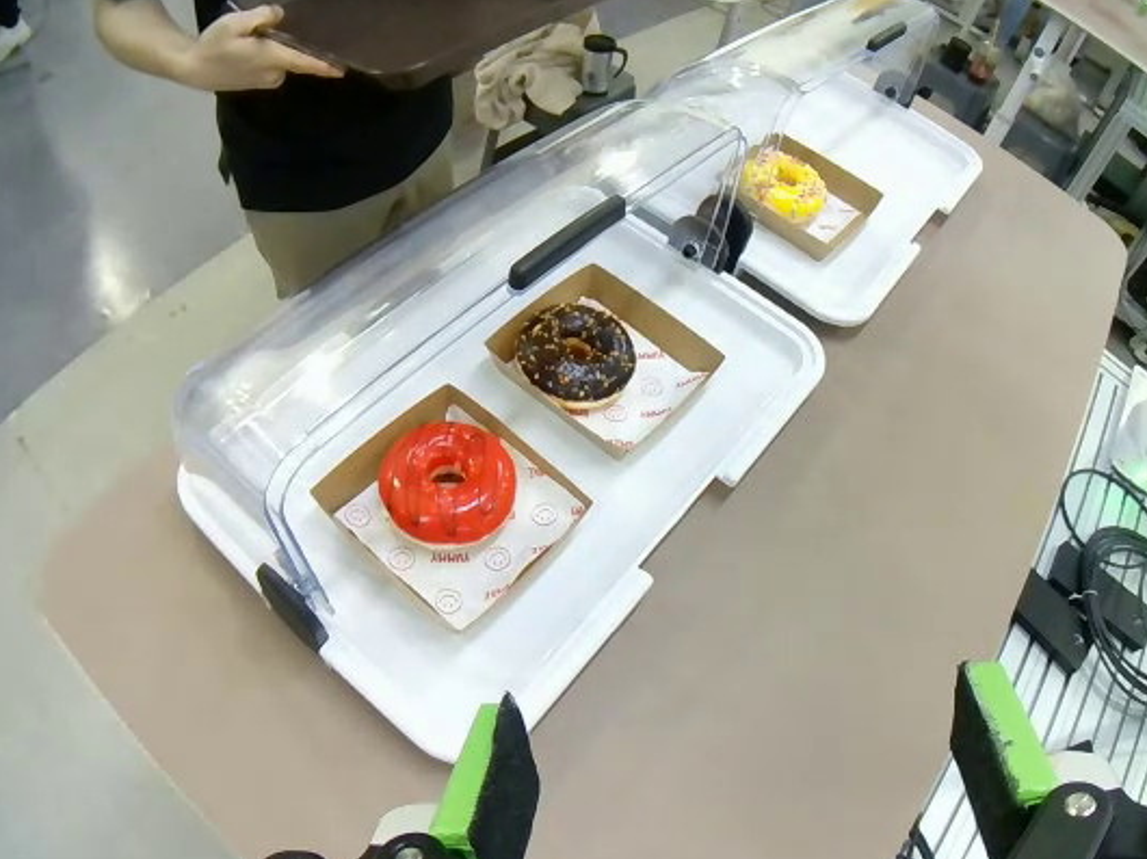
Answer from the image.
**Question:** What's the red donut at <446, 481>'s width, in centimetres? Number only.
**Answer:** 9.2

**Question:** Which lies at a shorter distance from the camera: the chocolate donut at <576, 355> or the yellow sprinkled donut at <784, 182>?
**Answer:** chocolate donut

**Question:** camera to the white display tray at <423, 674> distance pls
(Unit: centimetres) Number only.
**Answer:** 45.9

